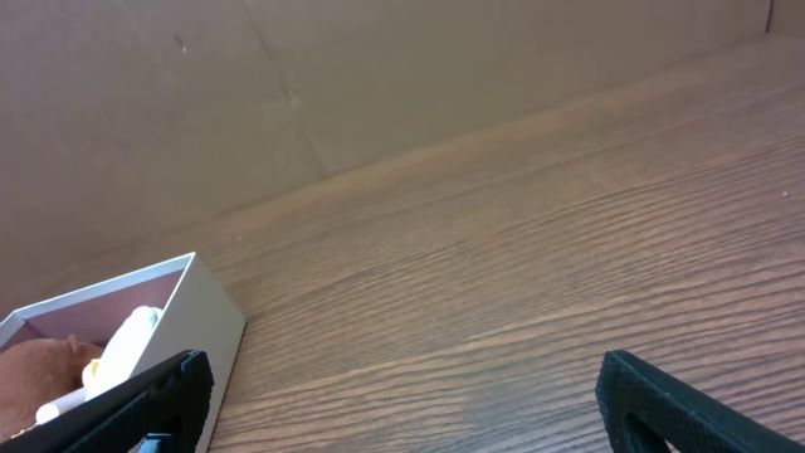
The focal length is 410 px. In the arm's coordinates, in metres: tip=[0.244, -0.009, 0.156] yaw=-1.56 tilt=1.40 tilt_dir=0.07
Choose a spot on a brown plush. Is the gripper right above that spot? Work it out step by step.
Brown plush: pixel (43, 364)
Spot straight below the gripper: below the picture
Gap right in the picture ≈ -0.336 m
Gap up in the picture ≈ 0.145 m
Picture right, in the arm's axes = (cos(yaw), sin(yaw)) = (cos(-1.56), sin(-1.56)) = (0.011, -1.000)
Picture up, in the arm's axes = (-sin(yaw), cos(yaw)) = (1.000, 0.011)
Move = gap right · picture right + gap up · picture up = -0.336 · (0.011, -1.000) + 0.145 · (1.000, 0.011) = (0.141, 0.338) m
Target = tip + move = (0.244, -0.009) + (0.141, 0.338) = (0.385, 0.329) m
Distance to move = √(0.141² + 0.338²) = 0.366 m
Lined up (within 0.02 m)? 0.366 ≥ 0.02, so no
